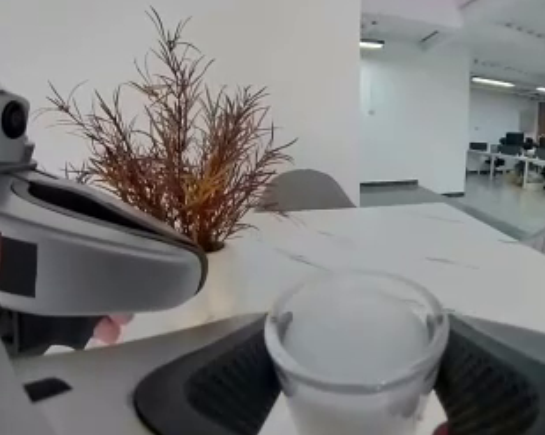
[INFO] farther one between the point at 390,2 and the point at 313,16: the point at 390,2
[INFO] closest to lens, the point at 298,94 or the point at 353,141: the point at 298,94
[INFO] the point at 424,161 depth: 3.85 m
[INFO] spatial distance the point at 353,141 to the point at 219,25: 0.89 m
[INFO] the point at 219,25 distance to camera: 0.96 m
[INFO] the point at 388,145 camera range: 3.82 m
